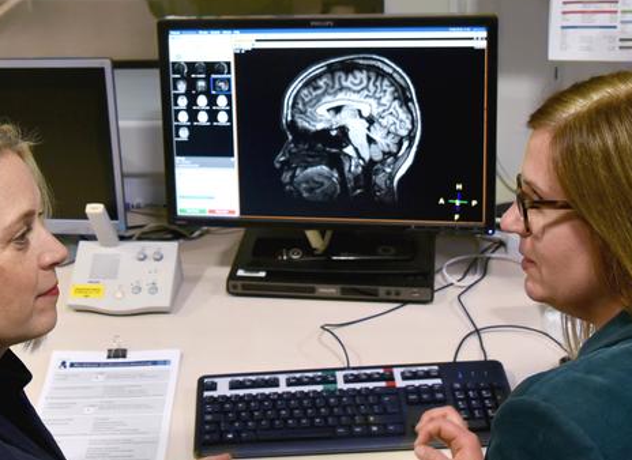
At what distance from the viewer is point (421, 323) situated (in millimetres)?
1774

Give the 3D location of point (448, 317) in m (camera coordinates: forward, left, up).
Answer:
(1.79, -0.23, -0.15)

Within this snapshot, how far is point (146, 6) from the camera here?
7.46 ft

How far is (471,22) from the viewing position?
170cm

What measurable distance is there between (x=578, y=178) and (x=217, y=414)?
0.69 metres

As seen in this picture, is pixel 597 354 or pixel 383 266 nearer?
pixel 597 354

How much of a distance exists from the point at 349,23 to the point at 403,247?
44 centimetres

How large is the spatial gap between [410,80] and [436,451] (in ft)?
2.14

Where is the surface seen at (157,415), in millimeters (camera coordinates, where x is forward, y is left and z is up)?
(1563, 238, -278)

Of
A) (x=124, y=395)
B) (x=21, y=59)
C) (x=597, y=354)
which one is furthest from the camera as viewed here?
(x=21, y=59)

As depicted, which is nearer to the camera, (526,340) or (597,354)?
(597,354)

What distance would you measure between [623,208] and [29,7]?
1687mm

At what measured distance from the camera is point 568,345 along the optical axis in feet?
5.06

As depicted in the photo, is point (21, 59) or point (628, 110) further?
point (21, 59)

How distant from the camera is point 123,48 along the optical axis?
232 cm

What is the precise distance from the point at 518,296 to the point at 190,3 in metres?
0.98

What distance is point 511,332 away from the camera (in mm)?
1739

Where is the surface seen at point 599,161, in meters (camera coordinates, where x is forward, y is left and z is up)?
(1.06, -0.29, 0.07)

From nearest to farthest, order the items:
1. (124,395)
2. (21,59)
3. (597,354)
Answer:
(597,354) < (124,395) < (21,59)

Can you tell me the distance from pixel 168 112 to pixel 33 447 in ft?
2.72

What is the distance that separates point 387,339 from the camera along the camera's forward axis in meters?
1.73

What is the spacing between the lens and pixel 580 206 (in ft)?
3.54

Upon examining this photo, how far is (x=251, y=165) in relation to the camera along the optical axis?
1.87 meters
